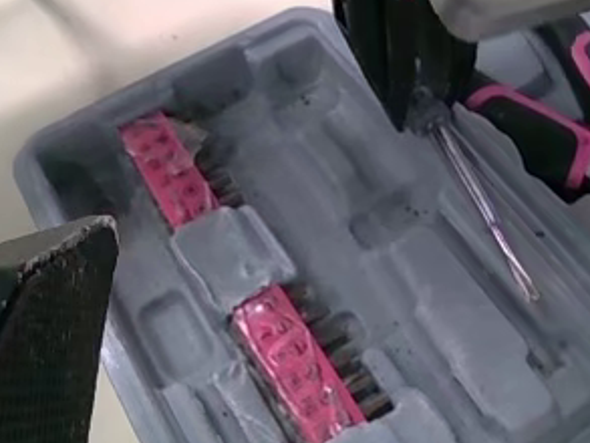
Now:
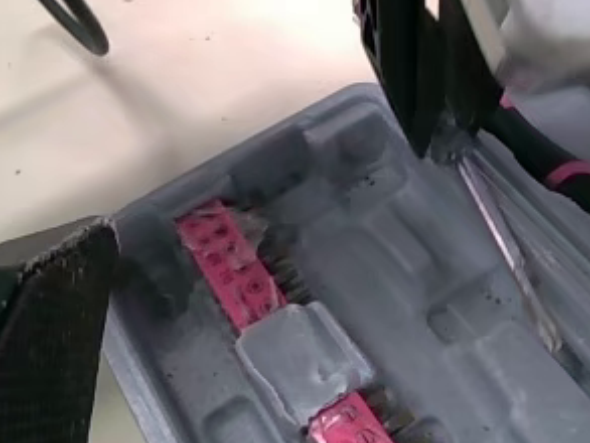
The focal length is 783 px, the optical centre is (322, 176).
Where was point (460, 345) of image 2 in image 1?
[377, 249]
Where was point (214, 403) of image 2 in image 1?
[150, 295]
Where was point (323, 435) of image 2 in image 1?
[245, 322]
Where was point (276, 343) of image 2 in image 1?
[208, 241]
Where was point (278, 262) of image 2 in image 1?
[214, 170]
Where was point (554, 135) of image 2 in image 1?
[480, 61]
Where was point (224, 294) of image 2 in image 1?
[162, 197]
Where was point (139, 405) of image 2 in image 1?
hidden
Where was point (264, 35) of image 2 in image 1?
out of view
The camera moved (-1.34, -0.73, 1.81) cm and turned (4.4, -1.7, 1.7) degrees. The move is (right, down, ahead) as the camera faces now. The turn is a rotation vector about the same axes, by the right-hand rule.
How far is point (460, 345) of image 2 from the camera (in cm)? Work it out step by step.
Match in image 1: (377, 249)
Lens distortion: small
Without the rotation = (377, 249) rotated by (-4.4, 1.7, -1.7) degrees = (404, 308)
Parallax in x = 404 - 460 = -56 px
Pixels from centre = 404 - 322 = 82 px
Depth = (focal length * move right - pixels from centre * move ahead) / parallax = (783 * (-1.34) - 82 * 1.81) / (-56) = (-1049.22 - 148.42) / (-56) = -1197.64 / (-56) = 21.4 cm
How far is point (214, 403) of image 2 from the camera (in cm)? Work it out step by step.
Match in image 1: (150, 295)
Lens distortion: small
Without the rotation = (150, 295) rotated by (-4.4, 1.7, -1.7) degrees = (176, 361)
Parallax in y = 361 - 403 = -42 px
Pixels from centre = 361 - 176 = 185 px
Depth = (focal length * move down - pixels from centre * move ahead) / parallax = (783 * (-0.73) - 185 * 1.81) / (-42) = (-571.59 - 334.85) / (-42) = -906.44 / (-42) = 21.6 cm
